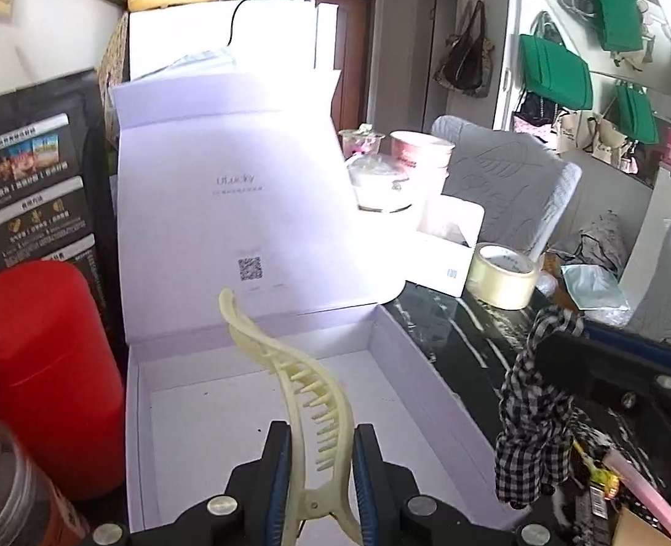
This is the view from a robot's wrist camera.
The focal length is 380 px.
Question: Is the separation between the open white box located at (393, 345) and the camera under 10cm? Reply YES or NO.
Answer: NO.

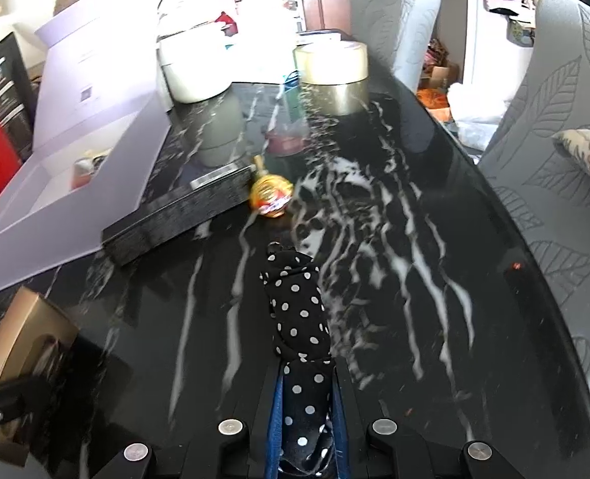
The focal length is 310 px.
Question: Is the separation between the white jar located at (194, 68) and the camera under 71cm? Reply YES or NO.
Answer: YES.

